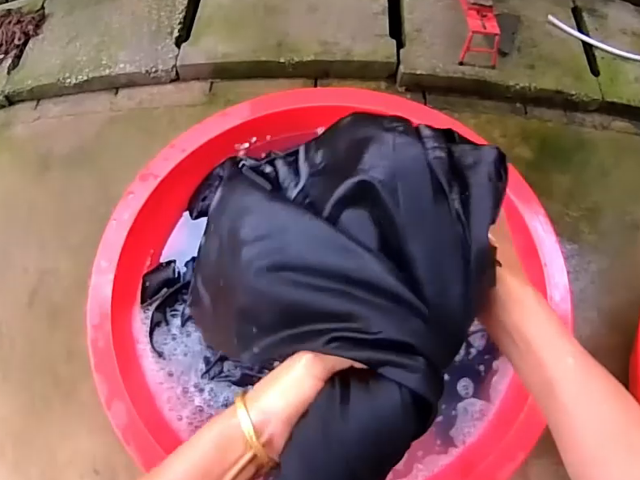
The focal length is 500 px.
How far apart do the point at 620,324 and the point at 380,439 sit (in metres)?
0.800

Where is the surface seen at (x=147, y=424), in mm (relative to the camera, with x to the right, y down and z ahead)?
(-237, 244, 615)

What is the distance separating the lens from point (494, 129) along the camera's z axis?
105.6cm

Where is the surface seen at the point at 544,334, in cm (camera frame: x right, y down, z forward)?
(16.4, 6.7, 33.5)

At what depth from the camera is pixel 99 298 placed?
679 mm

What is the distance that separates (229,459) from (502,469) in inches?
16.80

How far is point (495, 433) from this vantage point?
0.639 metres

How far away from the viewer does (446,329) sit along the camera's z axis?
0.317m

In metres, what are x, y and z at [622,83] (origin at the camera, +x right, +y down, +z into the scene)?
(0.771, -0.427, 1.081)

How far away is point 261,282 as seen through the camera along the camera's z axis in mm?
354

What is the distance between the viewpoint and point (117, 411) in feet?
2.001

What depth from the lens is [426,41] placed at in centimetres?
107.2

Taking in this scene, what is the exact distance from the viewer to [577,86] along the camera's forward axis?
1.063m

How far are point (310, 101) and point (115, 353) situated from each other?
0.546 m

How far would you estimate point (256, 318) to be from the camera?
35.9 centimetres
